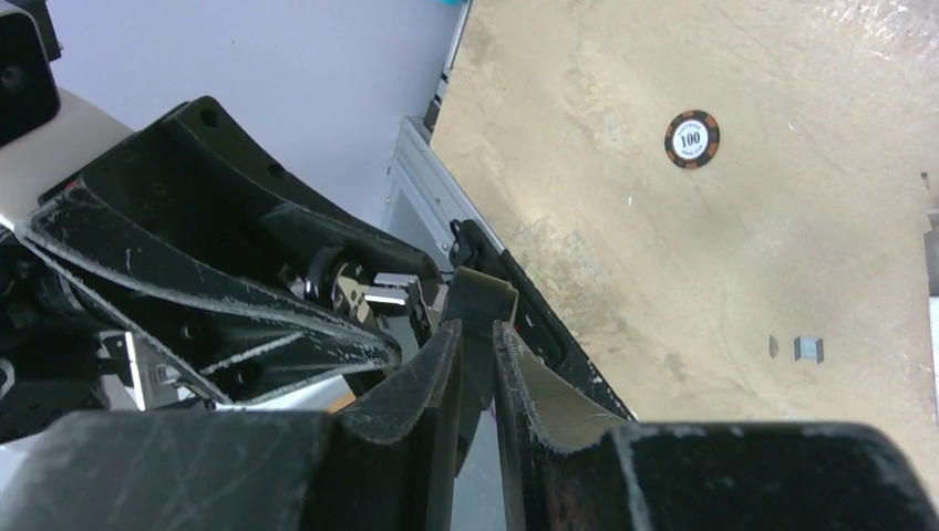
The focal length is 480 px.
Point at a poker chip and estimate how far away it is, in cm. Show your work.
Location: (692, 135)
Edge pixels: (692, 111), (692, 168)
Size in the image = 168 - 111 = 57 px
Real size ≈ 3.9 cm
Depth = focal length * real size / size in the image = 480 * 3.9 / 57 = 32.8 cm
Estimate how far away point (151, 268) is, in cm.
15.8
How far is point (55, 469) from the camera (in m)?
0.03
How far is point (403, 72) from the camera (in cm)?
60.2
